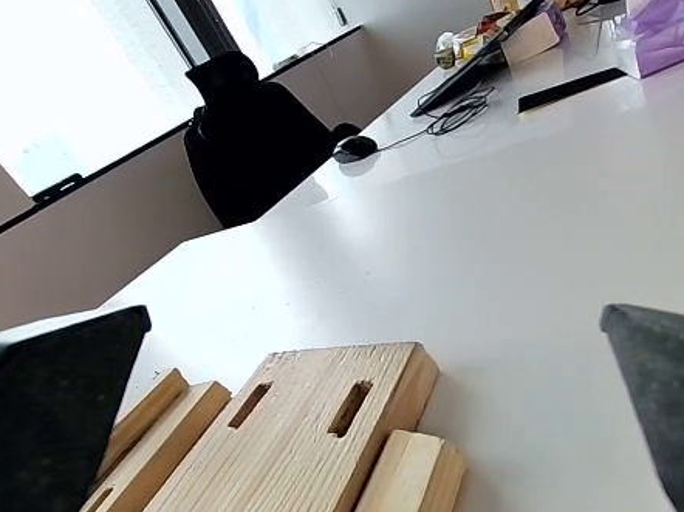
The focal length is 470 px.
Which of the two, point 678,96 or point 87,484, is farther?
point 678,96

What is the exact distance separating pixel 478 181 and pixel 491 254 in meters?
0.17

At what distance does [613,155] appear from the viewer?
15.54 inches

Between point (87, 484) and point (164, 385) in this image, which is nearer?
point (87, 484)

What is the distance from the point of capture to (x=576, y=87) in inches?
23.34

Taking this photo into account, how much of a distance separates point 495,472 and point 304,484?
3.53 inches

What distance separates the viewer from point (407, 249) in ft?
1.46

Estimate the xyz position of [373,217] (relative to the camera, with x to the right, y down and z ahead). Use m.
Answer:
(0.039, -0.046, 0.574)

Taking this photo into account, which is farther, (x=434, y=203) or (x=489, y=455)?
(x=434, y=203)

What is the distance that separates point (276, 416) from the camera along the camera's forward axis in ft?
0.91

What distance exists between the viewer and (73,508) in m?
0.07

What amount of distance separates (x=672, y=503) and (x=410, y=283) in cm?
32.5

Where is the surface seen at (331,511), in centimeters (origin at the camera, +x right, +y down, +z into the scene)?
(-0.4, 10.9, 19.5)

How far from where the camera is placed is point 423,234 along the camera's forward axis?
45.7 cm

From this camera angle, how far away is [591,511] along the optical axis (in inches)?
6.46

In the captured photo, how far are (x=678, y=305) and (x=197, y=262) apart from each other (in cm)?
73.3

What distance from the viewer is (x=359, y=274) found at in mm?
454
